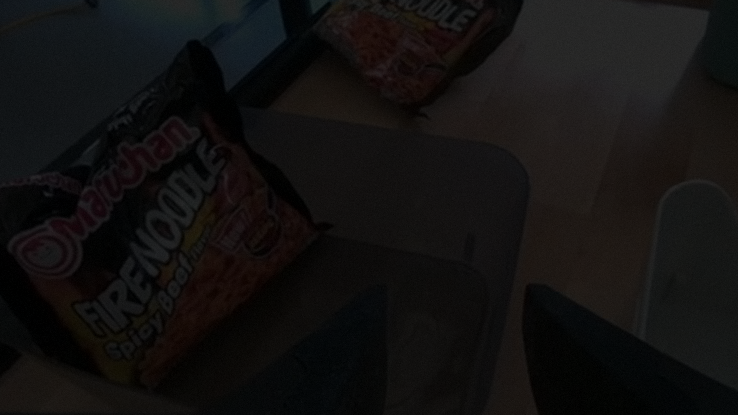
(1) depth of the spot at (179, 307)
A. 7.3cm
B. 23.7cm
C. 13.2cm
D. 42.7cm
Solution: B. 23.7cm
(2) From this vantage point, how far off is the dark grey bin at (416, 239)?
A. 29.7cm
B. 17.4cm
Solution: A. 29.7cm
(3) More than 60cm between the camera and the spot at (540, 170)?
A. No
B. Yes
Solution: A. No
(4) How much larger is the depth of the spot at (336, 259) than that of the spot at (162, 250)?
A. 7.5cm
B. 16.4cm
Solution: A. 7.5cm
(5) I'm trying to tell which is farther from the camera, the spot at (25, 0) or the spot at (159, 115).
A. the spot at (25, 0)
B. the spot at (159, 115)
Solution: A. the spot at (25, 0)
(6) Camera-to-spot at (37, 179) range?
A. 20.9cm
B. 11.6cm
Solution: A. 20.9cm
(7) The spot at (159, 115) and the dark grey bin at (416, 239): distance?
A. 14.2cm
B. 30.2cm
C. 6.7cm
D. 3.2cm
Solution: A. 14.2cm
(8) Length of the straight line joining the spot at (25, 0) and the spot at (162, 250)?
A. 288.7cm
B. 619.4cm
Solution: A. 288.7cm
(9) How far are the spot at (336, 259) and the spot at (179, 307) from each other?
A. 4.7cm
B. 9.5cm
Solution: B. 9.5cm
